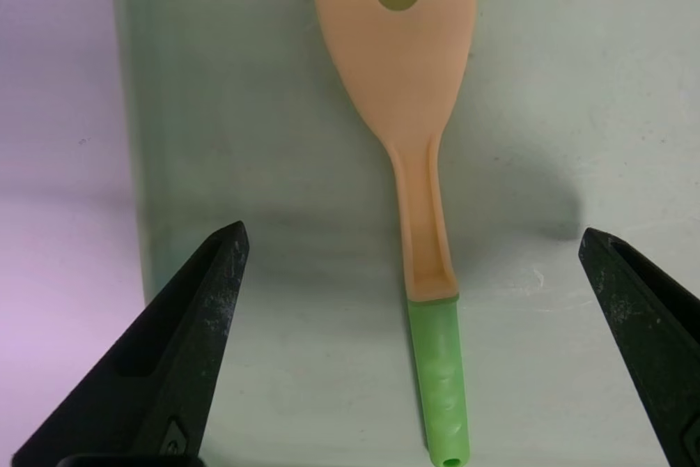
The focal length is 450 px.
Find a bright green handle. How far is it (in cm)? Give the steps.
Pixel: (432, 316)
Opposite edges: (419, 386), (463, 383)
Apparent size = sqrt((463 - 419)^2 + (386 - 383)^2) = 44 px
Physical size: about 1.4 cm
Distance = focal length * physical size / apparent size = 450 * 1.4 / 44 = 14.3 cm
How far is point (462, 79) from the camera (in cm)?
11.6
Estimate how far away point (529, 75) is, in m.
0.116
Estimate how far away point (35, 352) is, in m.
0.146
